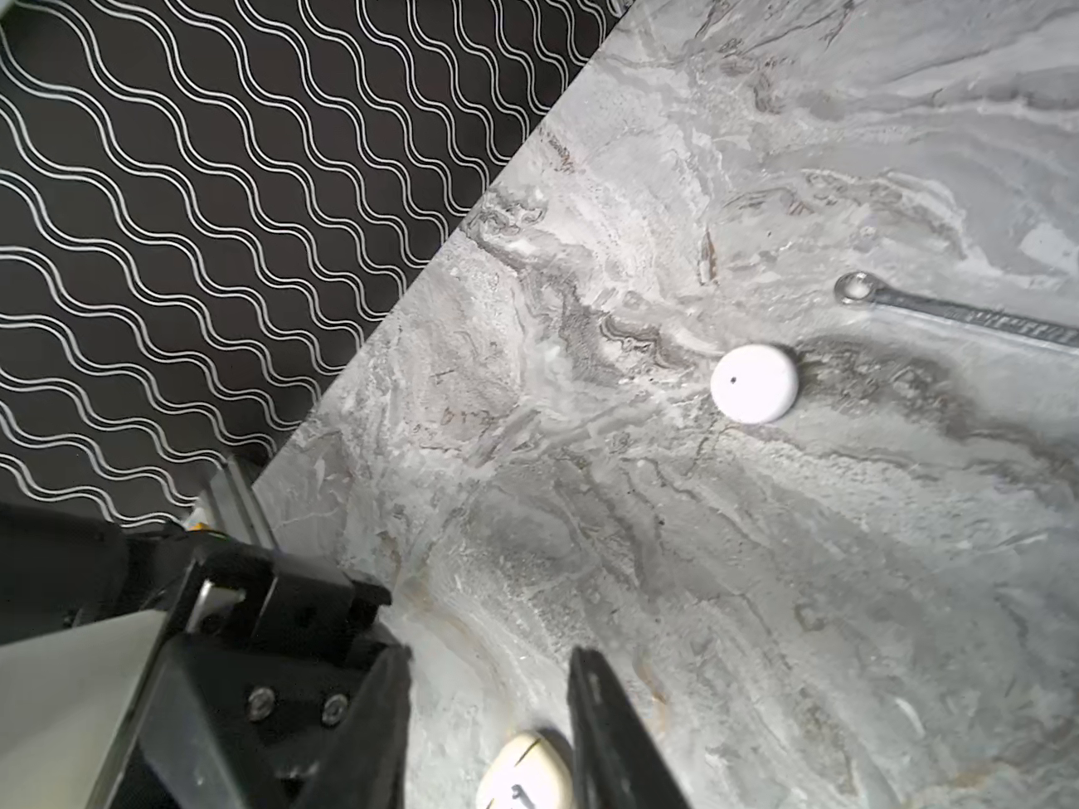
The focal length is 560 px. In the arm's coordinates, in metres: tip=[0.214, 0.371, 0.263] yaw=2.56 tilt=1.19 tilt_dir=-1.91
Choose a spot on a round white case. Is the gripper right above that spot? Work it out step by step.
Round white case: at (754, 382)
Spot straight below the gripper: (758, 768)
Offset right in the image ≈ 0.054 m
Offset up in the image ≈ 0.180 m
Image right, in the arm's axes = (cos(yaw), sin(yaw)) = (cos(2.56), sin(2.56)) = (-0.836, 0.549)
Image up, in the arm's axes = (-sin(yaw), cos(yaw)) = (-0.549, -0.836)
Move = offset right × image right + offset up × image up = 0.054 × (-0.836, 0.549) + 0.180 × (-0.549, -0.836) = (-0.144, -0.121) m
Goal = tip + move = (0.214, 0.371) + (-0.144, -0.121) = (0.070, 0.250) m
Length of the move = √((-0.144)² + (-0.121)²) = 0.188 m
Lined up (within 0.02 m)? 0.188 ≥ 0.02, so no
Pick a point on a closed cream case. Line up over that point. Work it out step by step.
Closed cream case: at (524, 804)
Spot straight below the gripper: (758, 768)
Offset right in the image ≈ -0.124 m
Offset up in the image ≈ -0.011 m
Image right, in the arm's axes = (cos(yaw), sin(yaw)) = (cos(2.56), sin(2.56)) = (-0.836, 0.549)
Image up, in the arm's axes = (-sin(yaw), cos(yaw)) = (-0.549, -0.836)
Move = offset right × image right + offset up × image up = -0.124 × (-0.836, 0.549) + (-0.011) × (-0.549, -0.836) = (0.110, -0.059) m
Goal = tip + move = (0.214, 0.371) + (0.110, -0.059) = (0.324, 0.312) m
Length of the move = √(0.110² + (-0.059)²) = 0.125 m
Already lined up (within 0.02 m)? 0.125 ≥ 0.02, so no
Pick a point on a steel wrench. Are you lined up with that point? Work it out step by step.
Steel wrench: at (1067, 339)
Spot straight below the gripper: (758, 768)
Offset right in the image ≈ 0.197 m
Offset up in the image ≈ 0.161 m
Image right, in the arm's axes = (cos(yaw), sin(yaw)) = (cos(2.56), sin(2.56)) = (-0.836, 0.549)
Image up, in the arm's axes = (-sin(yaw), cos(yaw)) = (-0.549, -0.836)
Move = offset right × image right + offset up × image up = 0.197 × (-0.836, 0.549) + 0.161 × (-0.549, -0.836) = (-0.253, -0.026) m
Goal = tip + move = (0.214, 0.371) + (-0.253, -0.026) = (-0.039, 0.345) m
Length of the move = √((-0.253)² + (-0.026)²) = 0.254 m
Lined up (within 0.02 m)? 0.254 ≥ 0.02, so no
